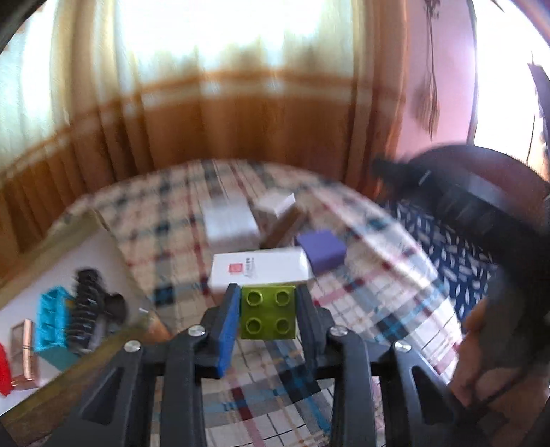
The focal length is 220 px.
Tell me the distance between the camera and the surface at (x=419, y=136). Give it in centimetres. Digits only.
56.2
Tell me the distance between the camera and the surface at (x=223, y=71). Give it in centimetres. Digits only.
38.6
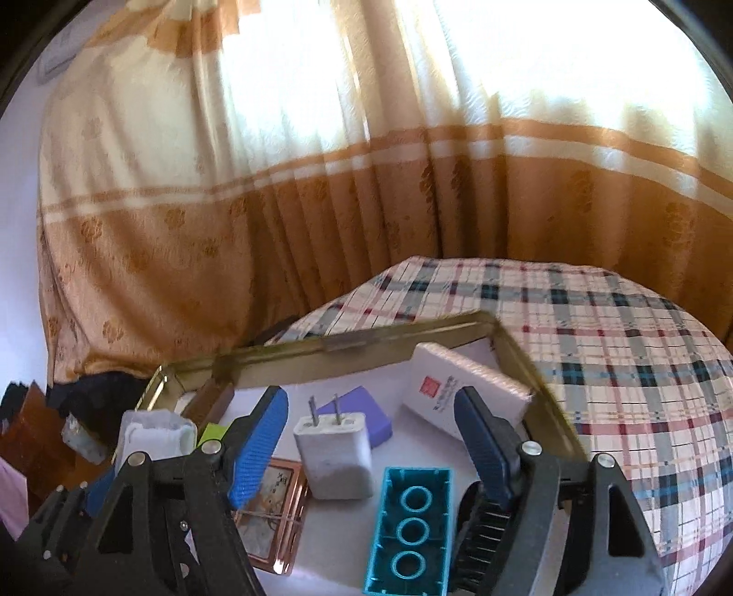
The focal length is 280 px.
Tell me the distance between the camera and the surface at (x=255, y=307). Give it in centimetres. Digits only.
113.7
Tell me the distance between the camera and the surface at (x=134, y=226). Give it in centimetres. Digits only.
61.8
